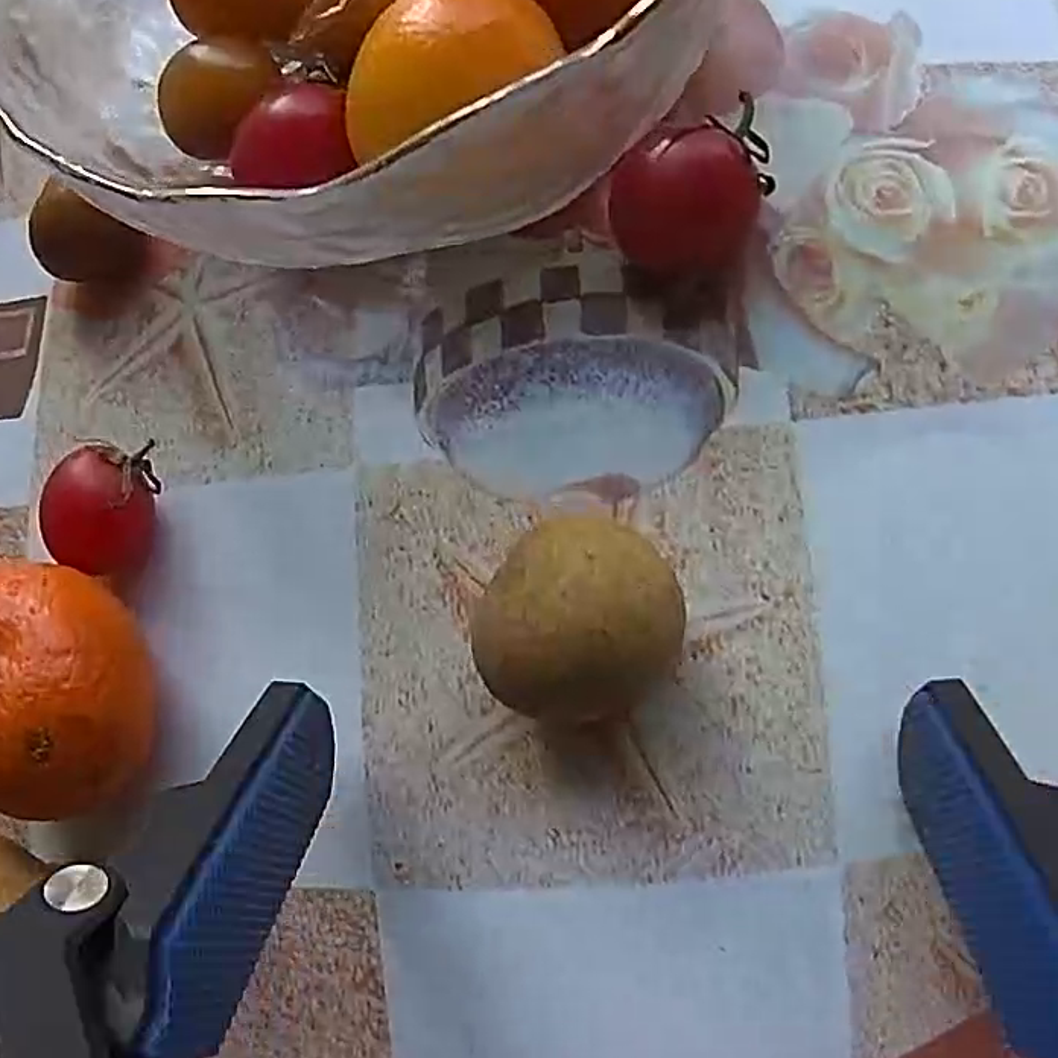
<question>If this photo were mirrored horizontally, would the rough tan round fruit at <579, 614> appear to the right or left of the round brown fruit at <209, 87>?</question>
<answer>Left</answer>
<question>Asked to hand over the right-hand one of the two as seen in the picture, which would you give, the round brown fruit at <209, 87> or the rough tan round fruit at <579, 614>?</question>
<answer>The rough tan round fruit</answer>
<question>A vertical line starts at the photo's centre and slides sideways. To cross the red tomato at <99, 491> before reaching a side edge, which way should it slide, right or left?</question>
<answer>Left</answer>
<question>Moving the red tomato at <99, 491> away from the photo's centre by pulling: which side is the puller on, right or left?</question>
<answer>Left</answer>
